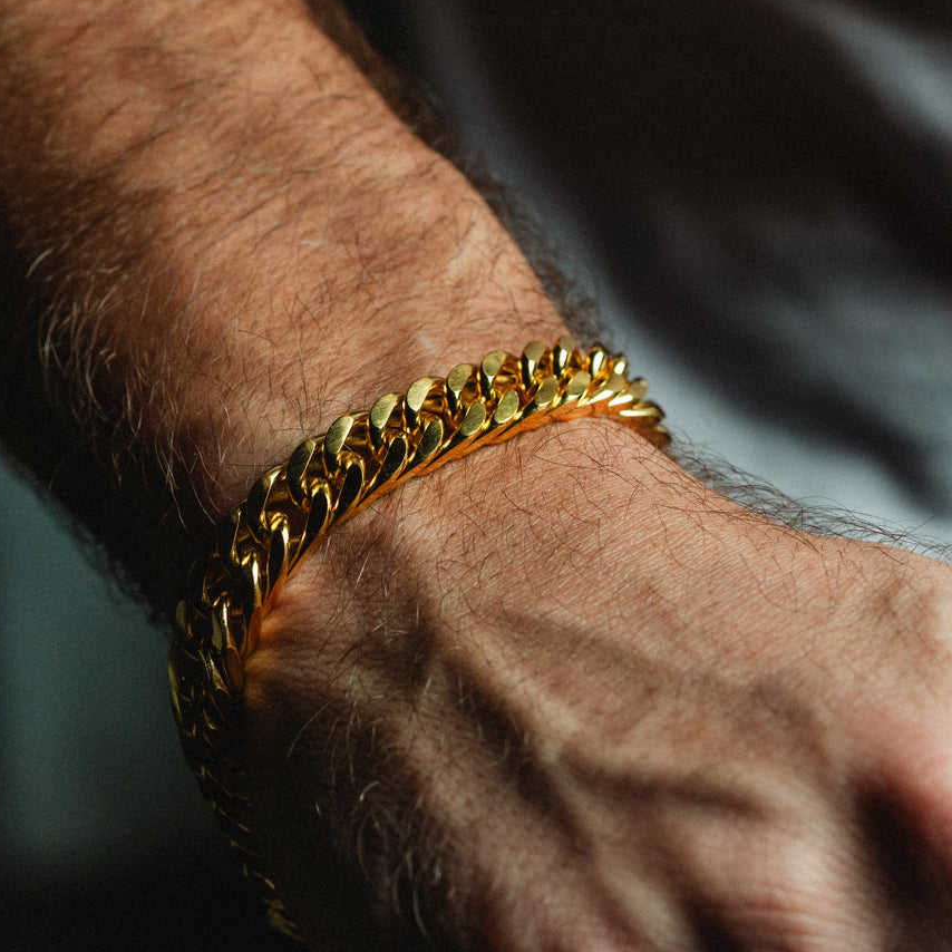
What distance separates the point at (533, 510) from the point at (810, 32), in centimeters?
Approx. 9.5 cm.
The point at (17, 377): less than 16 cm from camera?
No.
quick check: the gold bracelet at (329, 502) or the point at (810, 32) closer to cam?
The gold bracelet at (329, 502).
